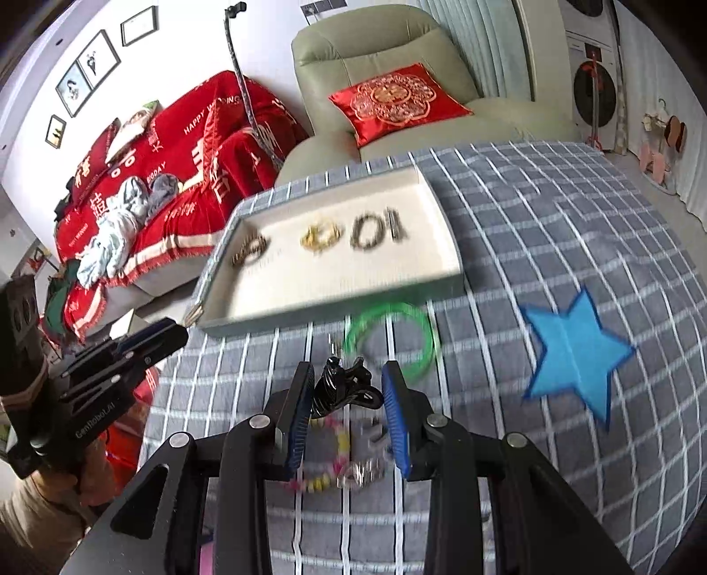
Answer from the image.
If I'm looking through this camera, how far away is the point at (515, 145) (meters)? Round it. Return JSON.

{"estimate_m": 0.36}

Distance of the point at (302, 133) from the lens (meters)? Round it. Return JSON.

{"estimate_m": 1.33}

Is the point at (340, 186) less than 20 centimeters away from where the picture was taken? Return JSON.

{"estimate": false}

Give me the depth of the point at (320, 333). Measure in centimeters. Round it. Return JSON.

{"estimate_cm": 26}

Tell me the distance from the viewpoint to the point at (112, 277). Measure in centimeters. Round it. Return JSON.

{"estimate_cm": 105}

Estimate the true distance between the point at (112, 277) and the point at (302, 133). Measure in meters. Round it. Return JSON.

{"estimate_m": 1.33}

